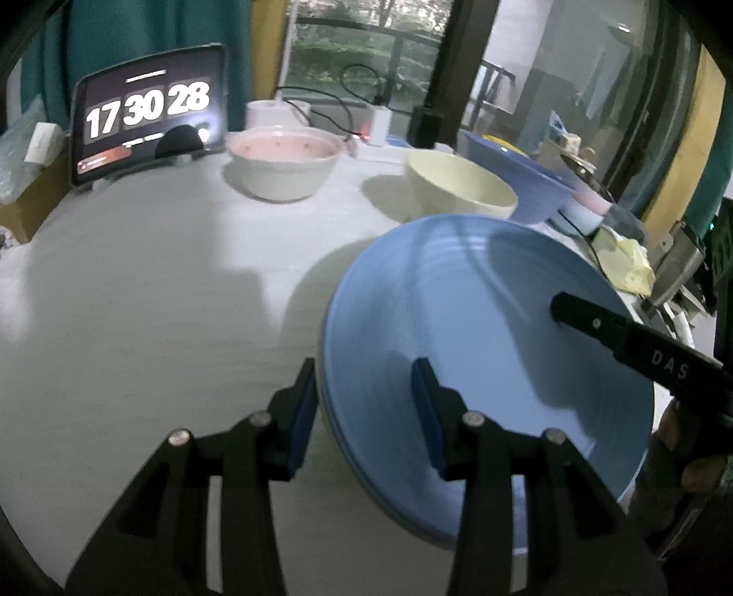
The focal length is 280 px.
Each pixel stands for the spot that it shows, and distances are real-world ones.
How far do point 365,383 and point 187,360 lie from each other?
11.0 cm

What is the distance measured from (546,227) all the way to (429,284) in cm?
32.7

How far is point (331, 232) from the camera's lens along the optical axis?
0.244m

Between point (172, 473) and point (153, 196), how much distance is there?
0.303 metres

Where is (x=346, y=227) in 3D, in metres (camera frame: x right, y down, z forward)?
(-0.017, -0.063, 0.254)

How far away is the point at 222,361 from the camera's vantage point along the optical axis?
0.482 feet

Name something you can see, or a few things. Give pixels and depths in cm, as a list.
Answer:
- blue plate (458,321): 15.5 cm

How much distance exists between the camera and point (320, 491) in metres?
0.112

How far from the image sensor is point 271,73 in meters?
0.304

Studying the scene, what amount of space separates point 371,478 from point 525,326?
0.442 ft

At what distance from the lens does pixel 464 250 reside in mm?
182

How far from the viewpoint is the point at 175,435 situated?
63mm

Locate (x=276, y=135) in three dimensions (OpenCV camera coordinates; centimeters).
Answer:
(-10.3, -18.8, 28.0)

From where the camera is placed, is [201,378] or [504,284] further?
[504,284]

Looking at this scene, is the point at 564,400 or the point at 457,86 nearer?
the point at 564,400

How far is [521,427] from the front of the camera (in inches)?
4.54

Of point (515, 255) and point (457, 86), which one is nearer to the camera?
point (515, 255)

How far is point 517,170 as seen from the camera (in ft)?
0.809
